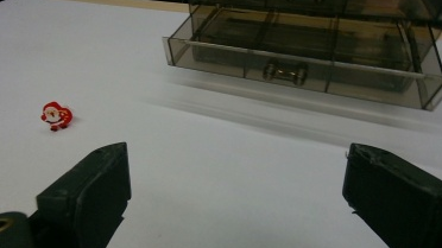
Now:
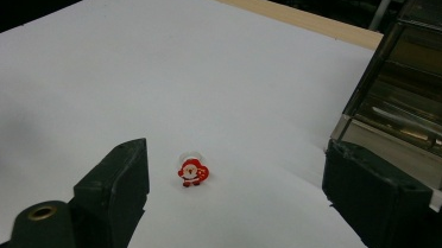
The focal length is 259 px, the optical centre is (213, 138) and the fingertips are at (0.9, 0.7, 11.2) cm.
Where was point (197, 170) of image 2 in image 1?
[59, 112]
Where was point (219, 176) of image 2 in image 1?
[86, 119]
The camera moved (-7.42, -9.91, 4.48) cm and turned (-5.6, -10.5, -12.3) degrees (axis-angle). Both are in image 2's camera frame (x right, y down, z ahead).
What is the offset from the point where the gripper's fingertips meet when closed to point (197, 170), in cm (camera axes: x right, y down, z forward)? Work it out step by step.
Same point in image 1: (59, 112)
Lens distortion: small
With the camera's turn undone = (59, 112) rotated by (5.6, 10.5, 12.3) degrees = (126, 64)
Shift in y = 64 − 170 = -106 px
Pixels from centre = 64 − 138 = -74 px
Depth = (focal length × move down − pixels from centre × move ahead) ÷ shift = (259 × (-9.91) − (-74) × 4.48) ÷ (-106) = (-2566.69 − (-331.52)) ÷ (-106) = -2235.17 ÷ (-106) = 21.1 cm
Right of the camera = (x − centre x) × depth ÷ focal length = (197 − 213) × 21.1 ÷ 259 = -1.3 cm
Down from the camera = (y − centre y) × depth ÷ focal length = (170 − 138) × 21.1 ÷ 259 = 2.6 cm
Offset = (right, down, depth) − fingertips = (-1.3, 2.6, 21.1) − (0.9, 0.7, 11.2) = (-2.2, 1.9, 9.9) cm
Would the fingertips close on that exact spot? no
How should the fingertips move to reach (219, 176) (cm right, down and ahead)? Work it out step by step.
Same point in image 1: (86, 119)
Lens distortion: small
With the camera's turn undone = (86, 119) rotated by (5.6, 10.5, 12.3) degrees = (148, 75)
Shift in y = 75 − 176 = -101 px
Pixels from centre = 75 − 138 = -63 px
Depth = (focal length × move down − pixels from centre × move ahead) ÷ shift = (259 × (-9.91) − (-63) × 4.48) ÷ (-101) = (-2566.69 − (-282.24)) ÷ (-101) = -2284.45 ÷ (-101) = 22.6 cm
Right of the camera = (x − centre x) × depth ÷ focal length = (219 − 213) × 22.6 ÷ 259 = 0.5 cm
Down from the camera = (y − centre y) × depth ÷ focal length = (176 − 138) × 22.6 ÷ 259 = 3.3 cm
Offset = (right, down, depth) − fingertips = (0.5, 3.3, 22.6) − (0.9, 0.7, 11.2) = (-0.4, 2.6, 11.4) cm
Would the fingertips close on that exact spot? no
